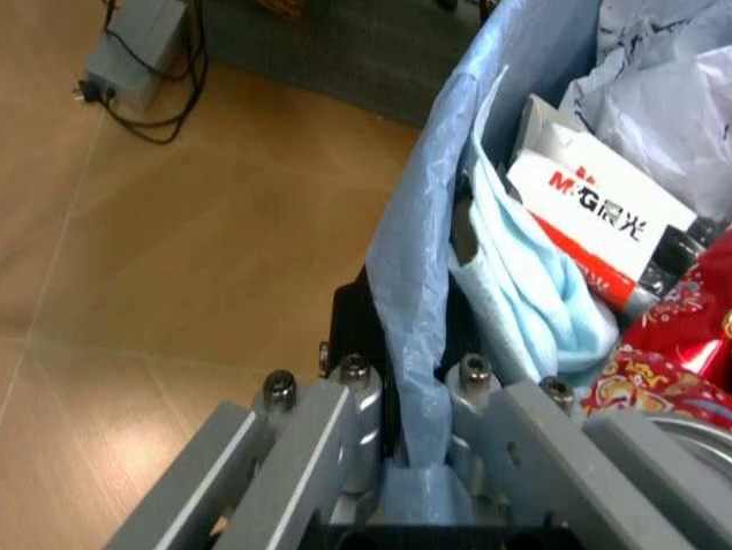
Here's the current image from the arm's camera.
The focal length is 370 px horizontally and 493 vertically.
Prompt: camera distance: the pale-blue mask at (537,299) less than the red-and-white packet at (596,212)?
Response: yes

Prompt: farther from camera: the point at (166,171) or the point at (128,396)?
Response: The point at (166,171), I'd say.

Prompt: Looking at this photo, what's the depth of the point at (404,127)?
Response: The depth is 109.6 centimetres.

